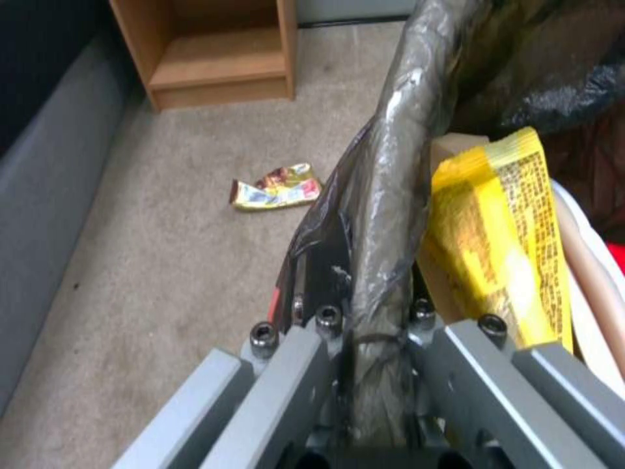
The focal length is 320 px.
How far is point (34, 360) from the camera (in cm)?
56.4
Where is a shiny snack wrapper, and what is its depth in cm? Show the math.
Position in the image: (290, 186)
Endpoints: (230, 198), (318, 180)
Apparent size = sqrt((318 - 230)**2 + (198 - 180)**2) = 90 px
True size ~ 18.8 cm
Distance from the camera = focal length * true size / apparent size = 320 * 18.8 / 90 = 66.8 cm
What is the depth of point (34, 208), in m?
0.569
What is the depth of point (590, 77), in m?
0.164
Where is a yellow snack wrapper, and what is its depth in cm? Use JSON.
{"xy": [493, 233], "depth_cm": 15.2}
